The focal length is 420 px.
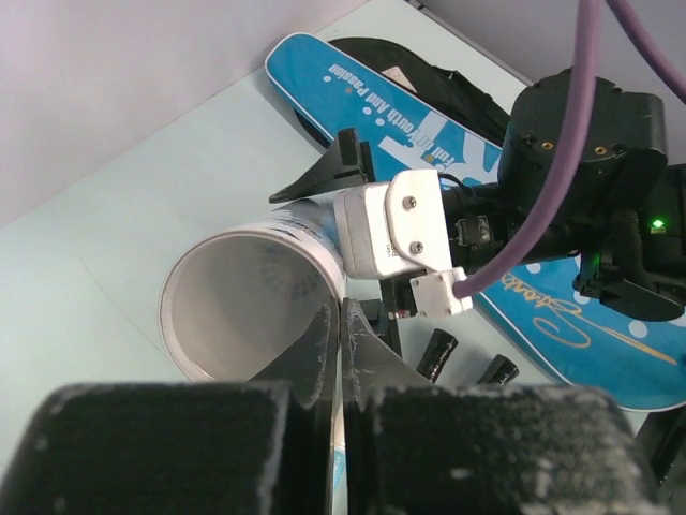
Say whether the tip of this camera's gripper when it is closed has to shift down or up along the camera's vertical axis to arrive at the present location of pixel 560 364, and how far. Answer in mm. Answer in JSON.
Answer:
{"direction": "down", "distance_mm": 103}

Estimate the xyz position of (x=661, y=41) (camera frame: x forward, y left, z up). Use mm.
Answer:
(588, -446, 310)

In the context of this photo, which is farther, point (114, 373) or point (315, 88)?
point (315, 88)

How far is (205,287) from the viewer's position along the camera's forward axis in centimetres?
17.1

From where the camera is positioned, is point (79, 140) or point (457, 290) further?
point (79, 140)

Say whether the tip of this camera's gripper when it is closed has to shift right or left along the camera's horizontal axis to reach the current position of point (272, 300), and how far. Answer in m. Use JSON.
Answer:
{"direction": "left", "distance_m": 0.030}

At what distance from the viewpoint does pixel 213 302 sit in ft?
0.57

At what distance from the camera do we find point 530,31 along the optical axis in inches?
27.71

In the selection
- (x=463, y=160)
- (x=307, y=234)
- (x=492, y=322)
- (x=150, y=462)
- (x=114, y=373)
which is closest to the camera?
(x=150, y=462)

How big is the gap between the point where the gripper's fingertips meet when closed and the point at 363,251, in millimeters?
45

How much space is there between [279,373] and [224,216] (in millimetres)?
478

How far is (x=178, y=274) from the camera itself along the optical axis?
15.8cm

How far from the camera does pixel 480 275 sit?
0.17 meters

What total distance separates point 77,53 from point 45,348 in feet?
1.04

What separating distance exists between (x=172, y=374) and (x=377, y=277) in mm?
355

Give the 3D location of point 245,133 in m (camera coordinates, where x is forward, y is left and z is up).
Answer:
(0.597, 0.144, 0.182)

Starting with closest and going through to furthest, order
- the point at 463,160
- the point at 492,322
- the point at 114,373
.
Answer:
the point at 114,373
the point at 492,322
the point at 463,160

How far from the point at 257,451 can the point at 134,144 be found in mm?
632

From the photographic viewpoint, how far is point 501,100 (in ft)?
2.20

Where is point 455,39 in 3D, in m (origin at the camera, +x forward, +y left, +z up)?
(0.723, -0.188, 0.385)

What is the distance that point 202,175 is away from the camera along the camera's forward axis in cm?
56.2

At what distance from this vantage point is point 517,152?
0.20m

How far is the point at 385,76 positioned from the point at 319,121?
131mm

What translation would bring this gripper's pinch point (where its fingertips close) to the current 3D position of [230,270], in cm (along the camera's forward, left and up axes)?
(2.6, 4.7, 1.3)

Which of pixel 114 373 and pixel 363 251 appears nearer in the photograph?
pixel 363 251

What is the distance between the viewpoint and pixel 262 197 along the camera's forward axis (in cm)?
55.7

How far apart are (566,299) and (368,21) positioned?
1.831ft
